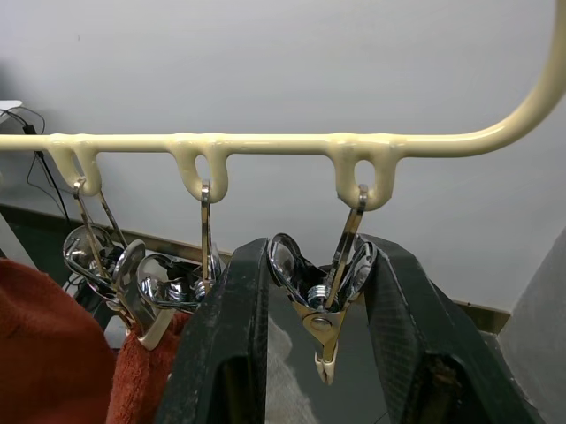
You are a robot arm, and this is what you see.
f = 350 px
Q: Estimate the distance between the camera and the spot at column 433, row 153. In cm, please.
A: 7.9 cm
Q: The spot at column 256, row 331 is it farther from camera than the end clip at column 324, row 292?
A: no
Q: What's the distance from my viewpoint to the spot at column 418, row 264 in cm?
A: 8.2 cm
